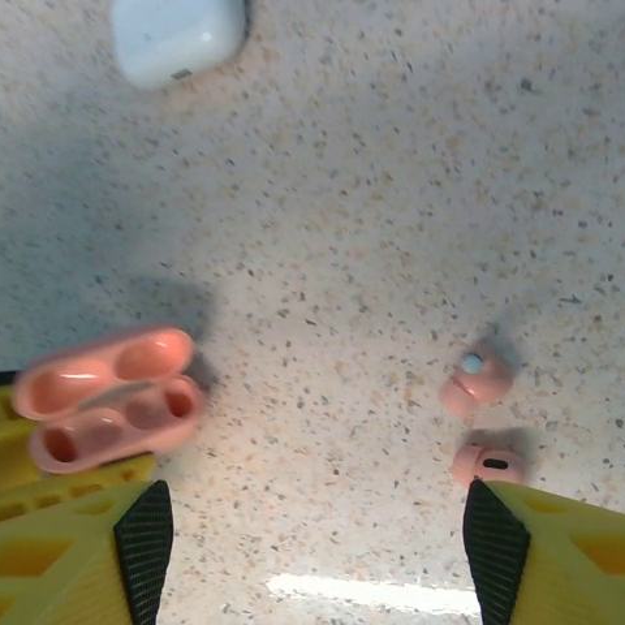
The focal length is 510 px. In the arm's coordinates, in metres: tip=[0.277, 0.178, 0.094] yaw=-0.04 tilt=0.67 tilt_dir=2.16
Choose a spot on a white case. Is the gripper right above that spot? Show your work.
White case: pixel (177, 37)
Spot straight below the gripper: (424, 434)
Offset right in the picture: about -0.082 m
Offset up in the picture: about 0.148 m
Picture right, in the arm's axes = (cos(yaw), sin(yaw)) = (cos(-0.04), sin(-0.04)) = (0.999, -0.040)
Picture up, in the arm's axes = (-sin(yaw), cos(yaw)) = (0.040, 0.999)
Move = offset right * picture right + offset up * picture up = -0.082 * (0.999, -0.040) + 0.148 * (0.040, 0.999) = (-0.076, 0.151) m
Goal = tip + move = (0.277, 0.178) + (-0.076, 0.151) = (0.201, 0.329) m
Distance to move = sqrt((-0.076)^2 + 0.151^2) = 0.169 m
Lined up (within 0.02 m)? 0.169 >= 0.02, so no
